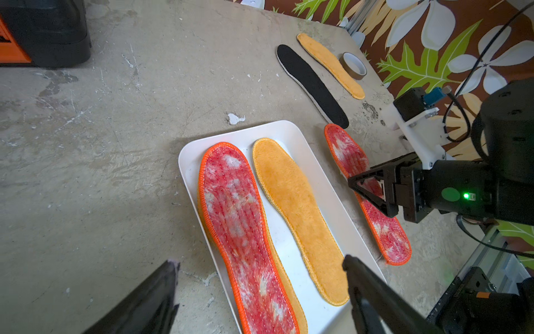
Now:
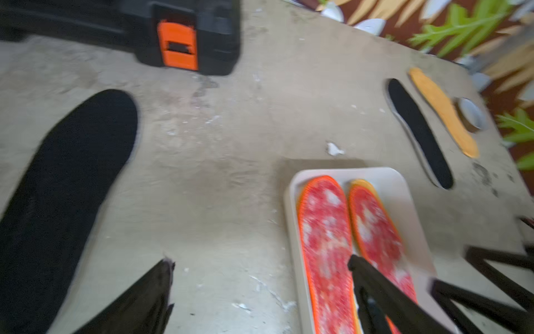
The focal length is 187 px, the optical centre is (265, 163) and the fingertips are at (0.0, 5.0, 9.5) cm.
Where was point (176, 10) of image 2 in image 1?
out of view
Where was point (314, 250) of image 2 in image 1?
[221, 215]
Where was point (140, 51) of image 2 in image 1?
out of view
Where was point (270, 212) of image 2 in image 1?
[172, 195]
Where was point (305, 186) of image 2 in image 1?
[202, 157]
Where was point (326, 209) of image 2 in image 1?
[227, 173]
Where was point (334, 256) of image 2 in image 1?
[244, 214]
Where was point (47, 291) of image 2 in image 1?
out of view
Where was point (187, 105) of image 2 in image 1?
[34, 107]
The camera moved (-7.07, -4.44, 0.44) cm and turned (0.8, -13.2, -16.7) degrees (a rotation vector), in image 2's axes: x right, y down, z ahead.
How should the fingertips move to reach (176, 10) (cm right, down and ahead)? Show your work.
In image 1: out of view, so can't triangulate
Depth by eye: about 19.1 cm
Right of the camera: about -9.1 cm
Down from the camera: about -14.6 cm
From the fingertips = (right, down, depth) - fingertips = (-9.1, -14.6, 19.1) - (0.0, 5.0, 9.5) = (-9.1, -19.6, 9.6) cm
If I closed now, would that point be between the fingertips? no
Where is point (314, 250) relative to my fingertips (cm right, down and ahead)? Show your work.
In image 1: (221, 215)
Lens distortion: small
With the camera's turn undone = (221, 215) rotated by (-0.8, 13.2, 16.7) degrees = (251, 208)
Disparity in x = 251 - 314 = -63 px
Pixels from centre = 251 - 265 = -14 px
Depth = (focal length * move right - pixels from centre * move ahead) / disparity = (187 * (-7.07) - (-14) * 0.44) / (-63) = (-1322.09 - (-6.16)) / (-63) = -1315.93 / (-63) = 20.9 cm
Right of the camera: about 5.5 cm
Down from the camera: about 9.1 cm
From the fingertips = (right, down, depth) - fingertips = (5.5, 9.1, 20.9) - (0.0, 5.0, 9.5) = (5.5, 4.1, 11.4) cm
If I closed now, would that point be between the fingertips? no
